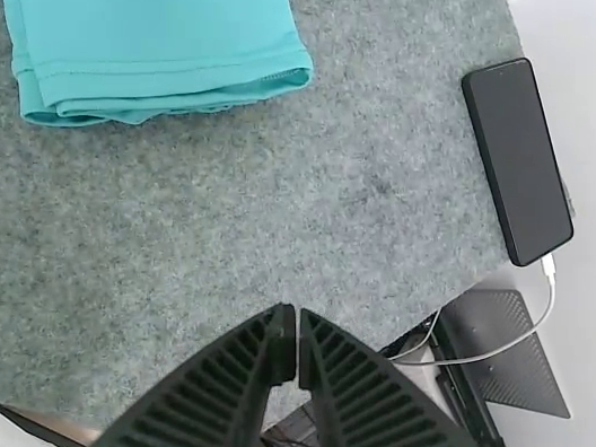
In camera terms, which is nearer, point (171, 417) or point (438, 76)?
point (171, 417)

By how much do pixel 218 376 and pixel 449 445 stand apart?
46 millimetres

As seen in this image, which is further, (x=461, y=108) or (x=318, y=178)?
(x=461, y=108)

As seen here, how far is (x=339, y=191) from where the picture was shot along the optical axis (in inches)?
13.37

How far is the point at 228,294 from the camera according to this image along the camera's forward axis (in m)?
0.30

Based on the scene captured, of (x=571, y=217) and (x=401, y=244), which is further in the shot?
(x=571, y=217)

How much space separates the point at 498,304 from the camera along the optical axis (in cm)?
101.4

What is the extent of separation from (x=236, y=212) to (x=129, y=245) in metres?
0.06

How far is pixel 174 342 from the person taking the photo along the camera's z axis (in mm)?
283

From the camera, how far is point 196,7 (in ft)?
0.88

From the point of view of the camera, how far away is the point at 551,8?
2.277 ft

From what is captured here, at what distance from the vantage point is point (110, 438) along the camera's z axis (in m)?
0.08

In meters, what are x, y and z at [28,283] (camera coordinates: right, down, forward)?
(-0.129, 0.029, 0.254)

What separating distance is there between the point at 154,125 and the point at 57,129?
4.7 cm

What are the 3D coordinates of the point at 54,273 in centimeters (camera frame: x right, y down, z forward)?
(-11.9, 2.5, 25.9)

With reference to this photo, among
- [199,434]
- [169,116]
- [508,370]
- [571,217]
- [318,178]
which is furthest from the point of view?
[508,370]

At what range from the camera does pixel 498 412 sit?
114.5cm

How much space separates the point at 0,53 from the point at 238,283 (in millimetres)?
165

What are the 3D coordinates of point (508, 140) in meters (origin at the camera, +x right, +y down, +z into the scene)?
(0.174, -0.069, 0.413)

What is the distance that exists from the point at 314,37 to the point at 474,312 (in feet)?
2.90

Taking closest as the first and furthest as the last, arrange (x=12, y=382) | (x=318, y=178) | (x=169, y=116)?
(x=12, y=382), (x=169, y=116), (x=318, y=178)

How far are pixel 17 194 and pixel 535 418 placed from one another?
44.01 inches

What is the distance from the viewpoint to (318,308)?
32.7cm
